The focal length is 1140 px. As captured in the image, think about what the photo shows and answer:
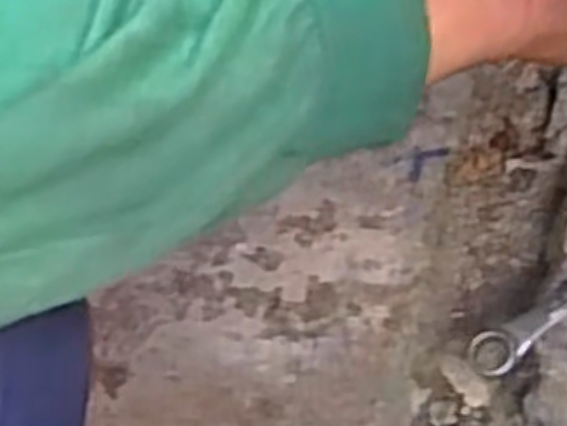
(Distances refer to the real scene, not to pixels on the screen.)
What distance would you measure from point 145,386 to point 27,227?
369mm

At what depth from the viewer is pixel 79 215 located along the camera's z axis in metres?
0.297

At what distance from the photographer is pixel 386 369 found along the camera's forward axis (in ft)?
2.076

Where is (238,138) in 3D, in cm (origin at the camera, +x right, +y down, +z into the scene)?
(-1.2, -2.0, 31.2)

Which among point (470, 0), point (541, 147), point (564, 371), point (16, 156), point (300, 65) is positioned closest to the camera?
point (16, 156)

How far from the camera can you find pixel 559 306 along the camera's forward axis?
1.936ft

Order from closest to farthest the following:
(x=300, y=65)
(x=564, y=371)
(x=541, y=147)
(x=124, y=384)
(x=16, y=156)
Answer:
(x=16, y=156)
(x=300, y=65)
(x=564, y=371)
(x=124, y=384)
(x=541, y=147)

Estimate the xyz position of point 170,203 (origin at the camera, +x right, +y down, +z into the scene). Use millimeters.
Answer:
(-30, -3, 310)

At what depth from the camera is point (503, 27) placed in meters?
0.362

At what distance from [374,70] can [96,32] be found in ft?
0.281

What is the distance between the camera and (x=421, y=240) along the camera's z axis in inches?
26.82

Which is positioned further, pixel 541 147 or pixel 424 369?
pixel 541 147

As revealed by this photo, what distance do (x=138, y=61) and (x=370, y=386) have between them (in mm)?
368

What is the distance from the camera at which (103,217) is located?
30.2 centimetres

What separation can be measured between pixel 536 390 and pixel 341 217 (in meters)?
0.174

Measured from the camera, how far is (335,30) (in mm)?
329

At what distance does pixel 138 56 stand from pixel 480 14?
12.1 centimetres

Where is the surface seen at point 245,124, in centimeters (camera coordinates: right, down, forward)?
(-1.0, -2.4, 31.2)

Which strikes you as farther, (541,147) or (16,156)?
(541,147)

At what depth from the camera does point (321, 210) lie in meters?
0.702

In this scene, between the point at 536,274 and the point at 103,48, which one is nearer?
the point at 103,48

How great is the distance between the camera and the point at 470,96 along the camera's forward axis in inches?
29.43

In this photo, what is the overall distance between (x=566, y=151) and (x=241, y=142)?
0.424 metres
